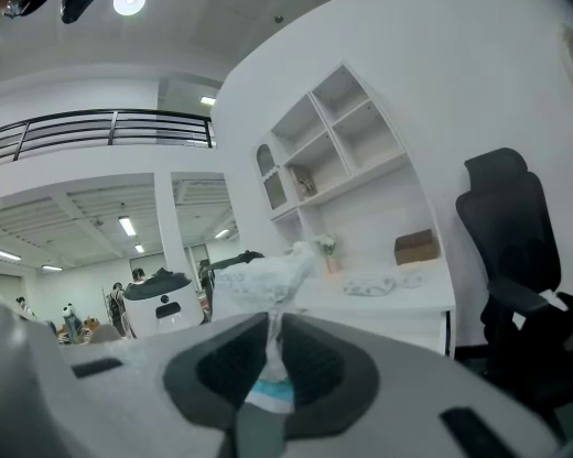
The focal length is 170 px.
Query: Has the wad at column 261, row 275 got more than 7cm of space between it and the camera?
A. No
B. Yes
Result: B
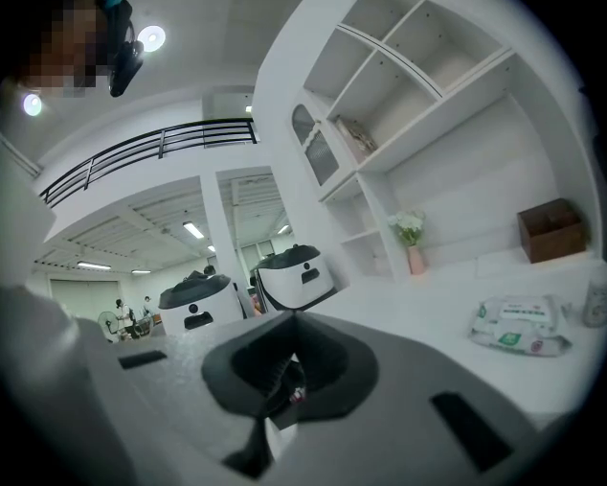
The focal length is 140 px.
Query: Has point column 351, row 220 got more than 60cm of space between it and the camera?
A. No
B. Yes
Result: B
